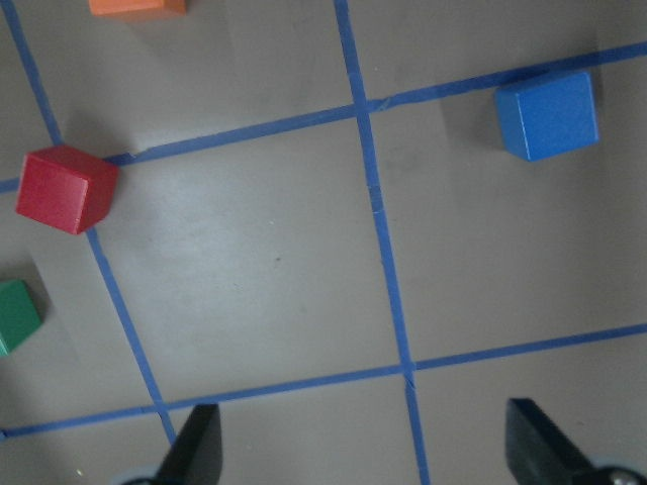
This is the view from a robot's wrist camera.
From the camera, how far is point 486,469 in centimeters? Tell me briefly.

The range from the camera to point 486,469 is 48.1 cm.

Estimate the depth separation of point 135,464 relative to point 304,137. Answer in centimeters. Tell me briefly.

Relative to point 304,137, point 135,464 is further back by 11.5 cm.

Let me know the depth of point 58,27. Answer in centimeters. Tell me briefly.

Along the camera's viewing axis, point 58,27 is 35.1 cm out.

